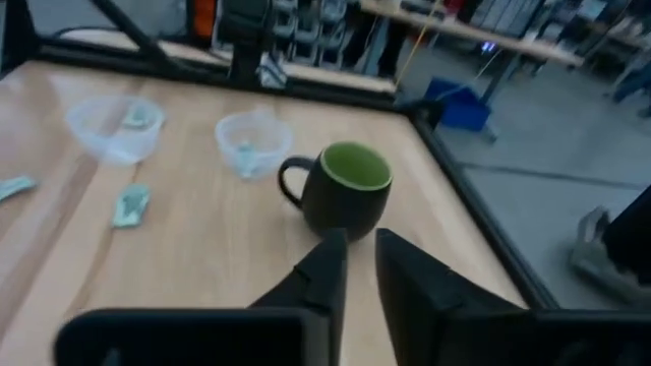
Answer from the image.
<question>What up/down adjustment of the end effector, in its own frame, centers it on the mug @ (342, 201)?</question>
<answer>8.4 cm down.</answer>
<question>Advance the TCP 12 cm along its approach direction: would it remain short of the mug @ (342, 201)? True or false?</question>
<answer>True.</answer>
